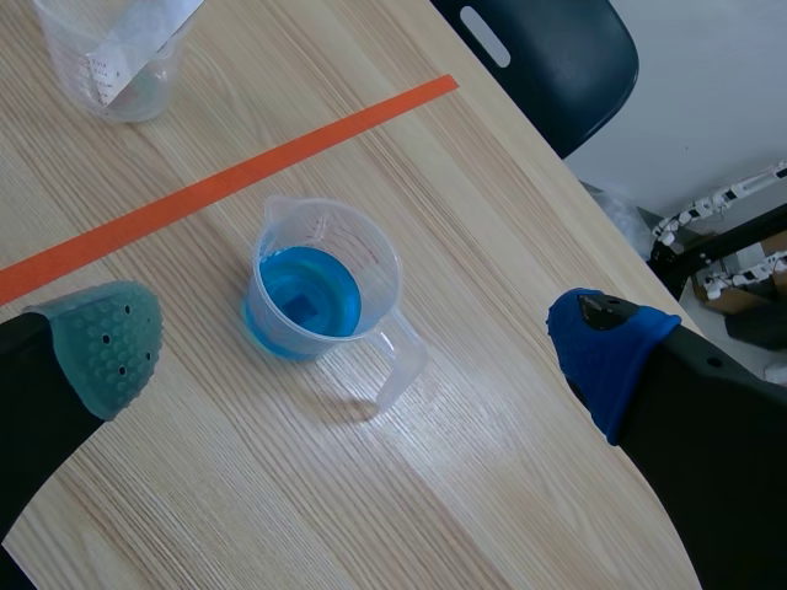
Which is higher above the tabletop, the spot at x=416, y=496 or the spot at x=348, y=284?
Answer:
The spot at x=348, y=284
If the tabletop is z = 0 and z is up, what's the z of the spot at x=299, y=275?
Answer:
0.018 metres
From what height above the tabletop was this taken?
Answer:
0.338 metres
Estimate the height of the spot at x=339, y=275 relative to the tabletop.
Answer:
0.031 metres
